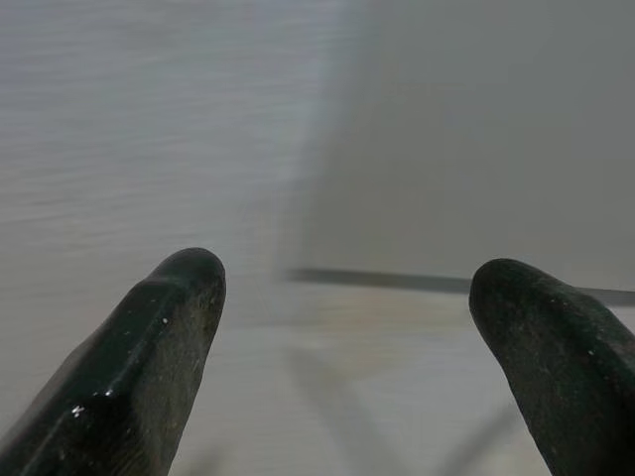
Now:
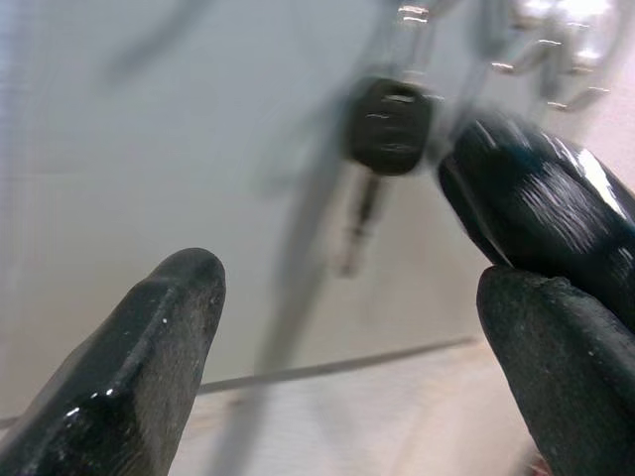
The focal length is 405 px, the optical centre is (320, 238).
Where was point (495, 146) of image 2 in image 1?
moved
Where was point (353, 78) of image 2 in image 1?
out of view
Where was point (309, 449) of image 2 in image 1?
hidden
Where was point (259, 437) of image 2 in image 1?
hidden
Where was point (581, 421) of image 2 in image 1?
on the gripper
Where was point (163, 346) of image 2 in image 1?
on the gripper
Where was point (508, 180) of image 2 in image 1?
moved
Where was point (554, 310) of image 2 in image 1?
on the gripper
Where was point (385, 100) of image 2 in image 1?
out of view
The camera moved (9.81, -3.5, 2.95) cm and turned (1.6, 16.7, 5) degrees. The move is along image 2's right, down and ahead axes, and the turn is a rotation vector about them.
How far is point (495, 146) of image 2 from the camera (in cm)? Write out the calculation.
Same point in image 1: it moved, so can't triangulate
Estimated depth ≈ 9.2 cm
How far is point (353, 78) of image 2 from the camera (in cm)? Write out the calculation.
Same point in image 1: out of view, so can't triangulate
Estimated depth ≈ 15.0 cm
